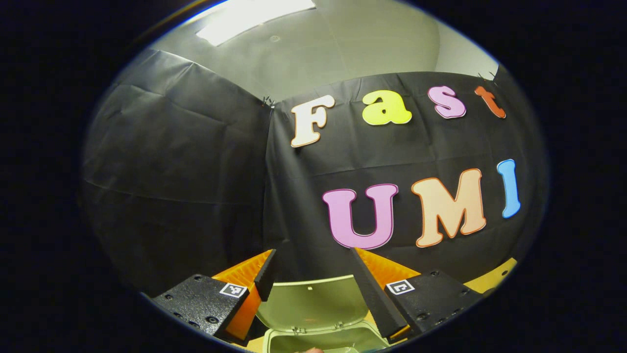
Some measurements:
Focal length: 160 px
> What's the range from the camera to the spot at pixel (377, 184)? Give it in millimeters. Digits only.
562
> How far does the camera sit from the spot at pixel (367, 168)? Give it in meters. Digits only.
0.594
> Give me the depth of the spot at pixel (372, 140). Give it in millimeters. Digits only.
608
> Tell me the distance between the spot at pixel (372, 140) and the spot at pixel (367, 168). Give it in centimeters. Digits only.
14.2
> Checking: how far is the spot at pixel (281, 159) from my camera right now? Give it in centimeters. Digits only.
79.4
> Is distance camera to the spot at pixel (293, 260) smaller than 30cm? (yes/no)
no
